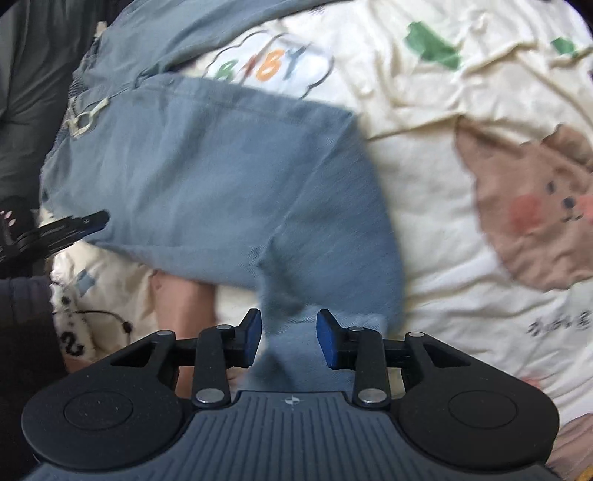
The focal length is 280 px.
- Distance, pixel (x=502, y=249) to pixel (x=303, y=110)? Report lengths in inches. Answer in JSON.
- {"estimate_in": 8.9}
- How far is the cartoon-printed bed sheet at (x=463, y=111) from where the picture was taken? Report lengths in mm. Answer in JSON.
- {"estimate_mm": 219}
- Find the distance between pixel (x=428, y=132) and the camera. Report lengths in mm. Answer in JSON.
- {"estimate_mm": 219}
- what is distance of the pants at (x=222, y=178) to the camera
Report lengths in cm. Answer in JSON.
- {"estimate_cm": 23.7}
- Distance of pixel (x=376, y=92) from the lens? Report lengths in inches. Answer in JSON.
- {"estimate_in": 9.0}
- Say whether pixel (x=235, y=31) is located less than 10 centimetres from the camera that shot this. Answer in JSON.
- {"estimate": false}
